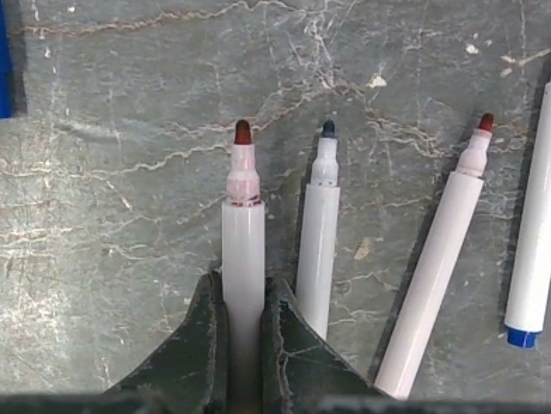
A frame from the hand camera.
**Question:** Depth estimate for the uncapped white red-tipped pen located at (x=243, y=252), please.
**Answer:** 11.3 centimetres

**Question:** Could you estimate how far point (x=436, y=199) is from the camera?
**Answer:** 15.4 centimetres

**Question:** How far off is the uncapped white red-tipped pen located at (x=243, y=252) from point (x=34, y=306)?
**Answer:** 7.2 centimetres

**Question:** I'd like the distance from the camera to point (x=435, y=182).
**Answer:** 15.3 centimetres

